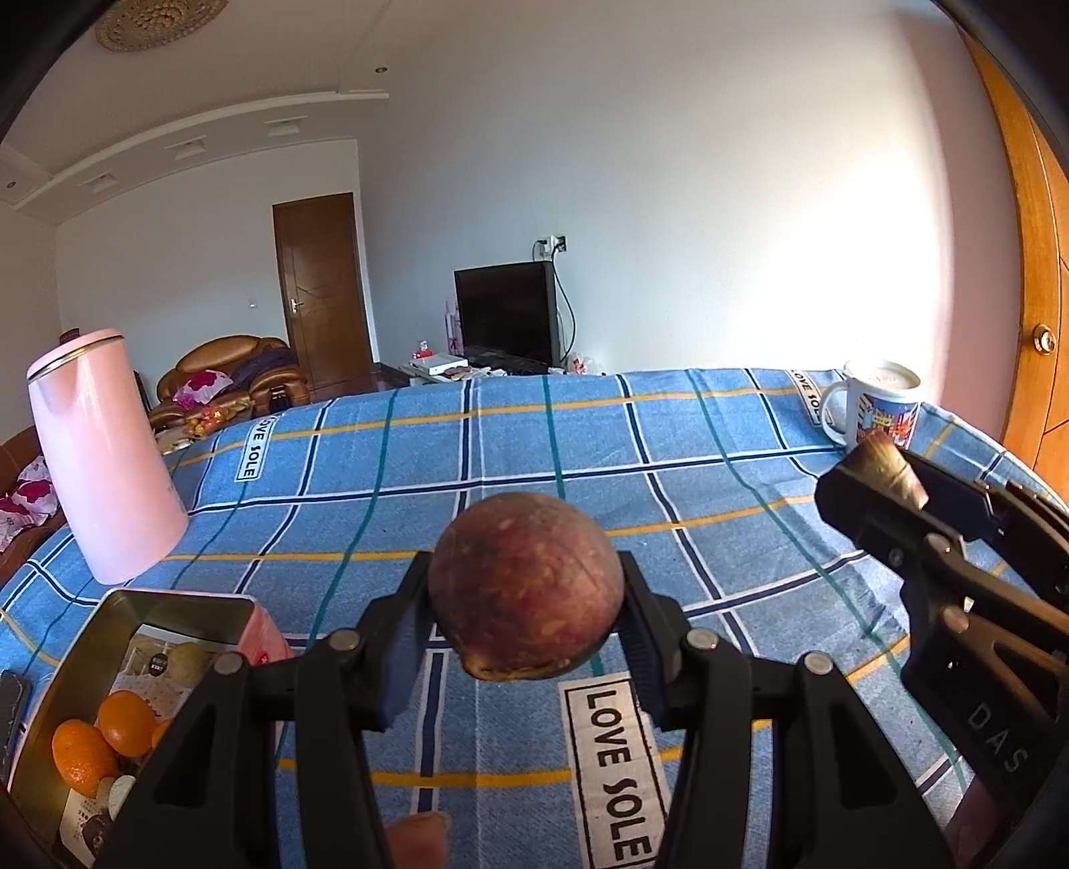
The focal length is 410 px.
| the round reddish-brown fruit grasp width | 1.8 inches |
| measured depth of the round reddish-brown fruit | 3.2 inches |
| the blue checked tablecloth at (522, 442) distance to camera | 14.2 inches |
